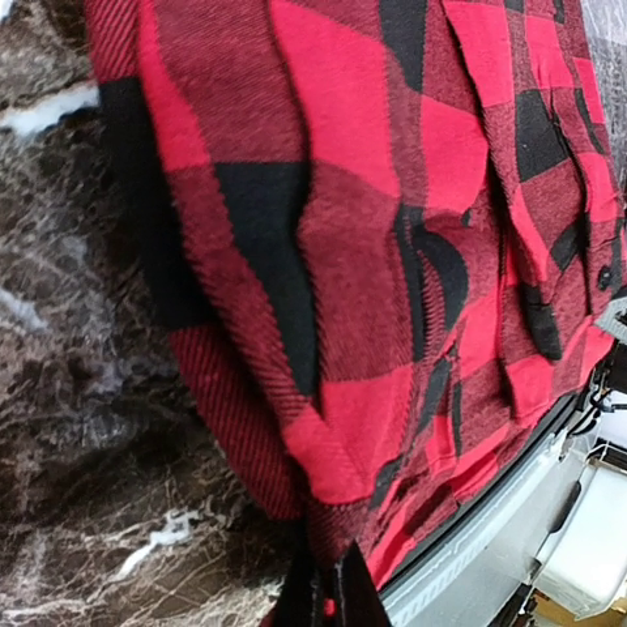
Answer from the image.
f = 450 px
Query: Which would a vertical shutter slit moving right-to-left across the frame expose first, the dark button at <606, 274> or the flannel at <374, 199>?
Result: The dark button
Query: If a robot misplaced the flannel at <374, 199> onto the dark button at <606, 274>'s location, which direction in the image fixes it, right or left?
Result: Left
